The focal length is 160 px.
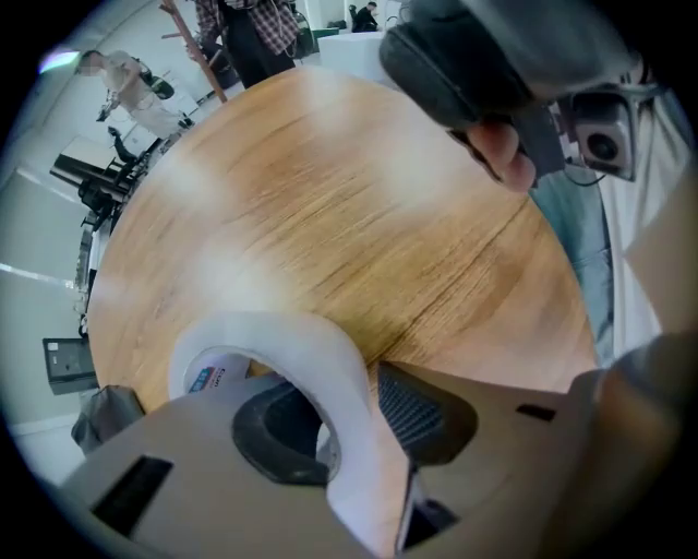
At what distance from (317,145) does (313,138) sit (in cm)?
1.6

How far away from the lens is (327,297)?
0.393 ft

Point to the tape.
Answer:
[317,361]

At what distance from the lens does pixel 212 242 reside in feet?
0.415

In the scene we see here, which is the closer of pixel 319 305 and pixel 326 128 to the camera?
pixel 319 305

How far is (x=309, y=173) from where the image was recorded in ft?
0.443

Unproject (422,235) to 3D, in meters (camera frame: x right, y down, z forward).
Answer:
(0.056, -0.036, 0.125)

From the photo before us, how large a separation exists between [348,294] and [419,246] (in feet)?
0.221

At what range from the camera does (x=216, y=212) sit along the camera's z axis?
132 mm

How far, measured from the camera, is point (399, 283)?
120mm

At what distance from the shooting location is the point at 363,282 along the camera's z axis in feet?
0.396

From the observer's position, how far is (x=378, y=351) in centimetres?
11.5

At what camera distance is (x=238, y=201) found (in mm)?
132

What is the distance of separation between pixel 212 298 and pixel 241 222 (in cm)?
7.4

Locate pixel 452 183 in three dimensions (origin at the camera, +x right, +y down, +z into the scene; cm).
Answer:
(9.5, -9.4, 13.2)

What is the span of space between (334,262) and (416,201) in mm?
88
